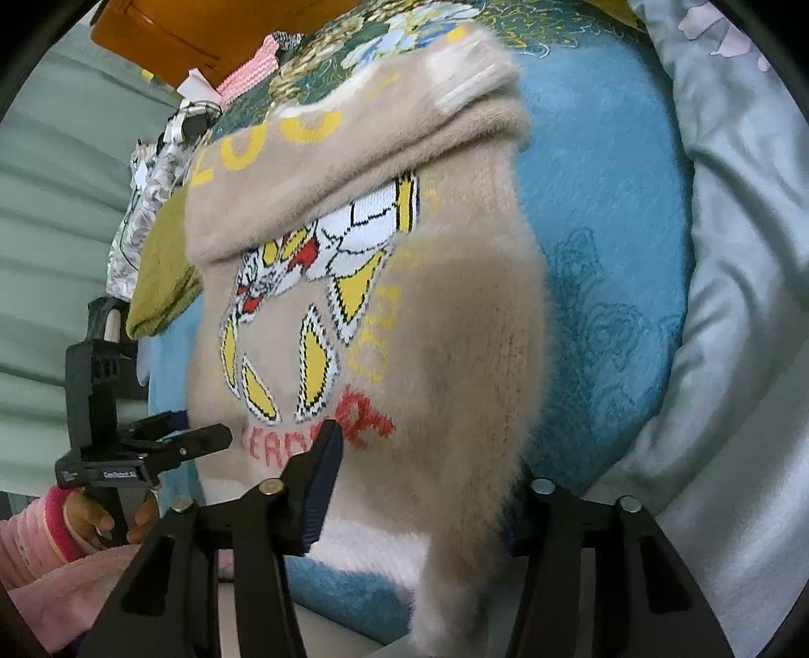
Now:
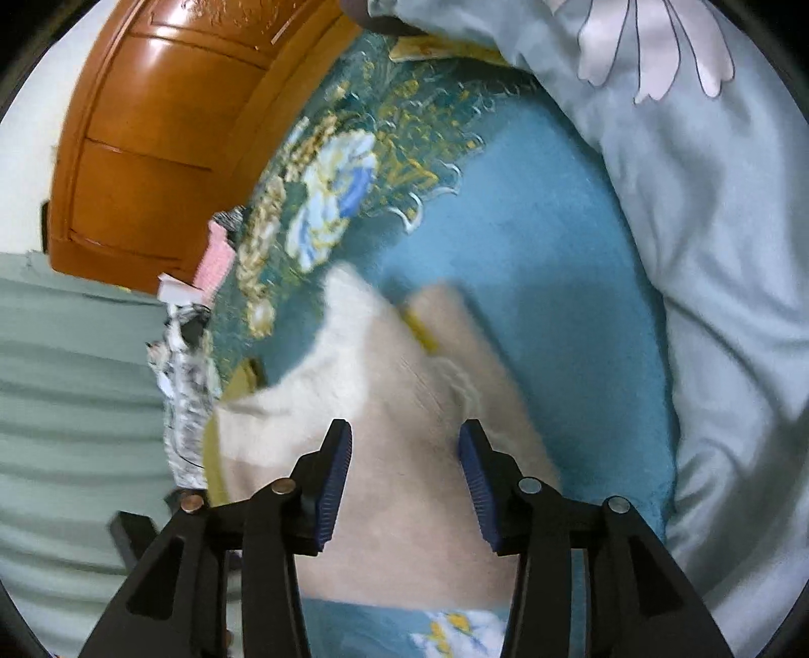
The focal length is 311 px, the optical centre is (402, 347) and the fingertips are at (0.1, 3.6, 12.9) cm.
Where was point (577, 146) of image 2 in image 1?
[653, 76]
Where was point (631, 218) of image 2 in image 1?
[682, 114]
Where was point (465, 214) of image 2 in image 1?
[541, 69]
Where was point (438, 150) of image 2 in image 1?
[535, 33]
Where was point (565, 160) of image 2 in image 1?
[640, 77]
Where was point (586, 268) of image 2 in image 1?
[634, 130]
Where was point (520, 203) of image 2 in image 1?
[593, 80]
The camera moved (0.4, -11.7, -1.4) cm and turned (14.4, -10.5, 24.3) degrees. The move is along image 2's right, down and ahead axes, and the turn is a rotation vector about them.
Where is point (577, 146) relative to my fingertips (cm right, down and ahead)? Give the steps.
Match in image 1: (653, 76)
Lens distortion: too large to triangulate
Depth by eye: about 14.7 cm
Right of the camera: about 11.4 cm
Down from the camera: about -13.2 cm
From the fingertips = (right, down, depth) - fingertips = (11.4, -13.2, 14.7) - (0.1, 3.6, 12.9) = (11.3, -16.8, 1.8) cm
Is that point where the fingertips would close? no
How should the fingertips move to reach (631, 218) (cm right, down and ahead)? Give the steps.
Match in image 1: (682, 114)
Lens distortion: too large to triangulate
Depth by eye: about 10.9 cm
Right of the camera: about 11.0 cm
Down from the camera: about -6.2 cm
From the fingertips = (right, down, depth) - fingertips = (11.0, -6.2, 10.9) - (0.1, 3.6, 12.9) = (10.9, -9.8, -2.0) cm
Is that point where the fingertips would close? no
